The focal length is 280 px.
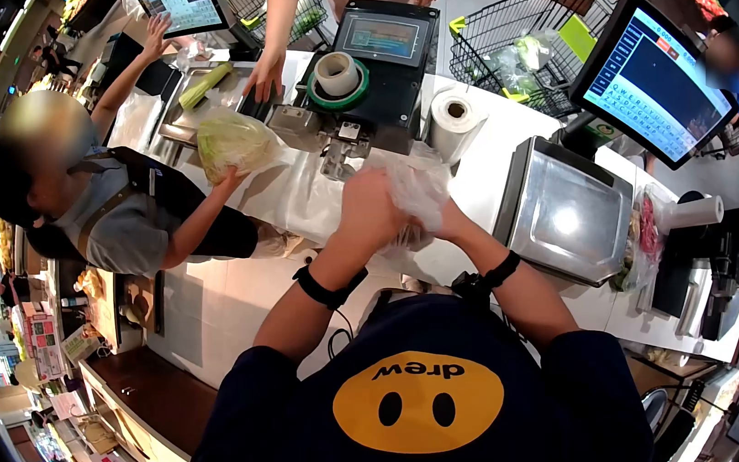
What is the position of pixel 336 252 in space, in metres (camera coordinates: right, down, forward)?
(-0.040, 0.026, 0.341)

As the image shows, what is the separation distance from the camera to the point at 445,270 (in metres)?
0.766

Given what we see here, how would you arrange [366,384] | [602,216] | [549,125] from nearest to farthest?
[366,384] < [602,216] < [549,125]

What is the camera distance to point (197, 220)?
2.169 feet

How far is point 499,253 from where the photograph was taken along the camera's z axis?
38.9 centimetres

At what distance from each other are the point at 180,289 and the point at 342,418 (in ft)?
6.538

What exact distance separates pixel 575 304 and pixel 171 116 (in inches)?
56.78

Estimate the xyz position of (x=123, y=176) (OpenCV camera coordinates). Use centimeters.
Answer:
(-59.4, -12.5, 47.3)

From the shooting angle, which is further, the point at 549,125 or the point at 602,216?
the point at 549,125

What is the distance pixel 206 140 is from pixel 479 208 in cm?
76.2

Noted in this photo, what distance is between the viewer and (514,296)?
14.37 inches

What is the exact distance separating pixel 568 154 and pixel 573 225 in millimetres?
228

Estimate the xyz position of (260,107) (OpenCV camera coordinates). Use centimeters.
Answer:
(-34.4, -38.3, 77.6)

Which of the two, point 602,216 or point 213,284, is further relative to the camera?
point 213,284

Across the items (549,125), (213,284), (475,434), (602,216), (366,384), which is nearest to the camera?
(475,434)

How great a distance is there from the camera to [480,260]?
0.399m

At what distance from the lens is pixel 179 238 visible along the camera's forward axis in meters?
0.629

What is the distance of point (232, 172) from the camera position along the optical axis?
2.124ft

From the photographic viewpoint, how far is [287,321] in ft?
1.170

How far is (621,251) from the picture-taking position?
51.5cm

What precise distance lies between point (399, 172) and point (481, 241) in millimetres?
187

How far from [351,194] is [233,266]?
163.9cm

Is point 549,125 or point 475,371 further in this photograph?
point 549,125
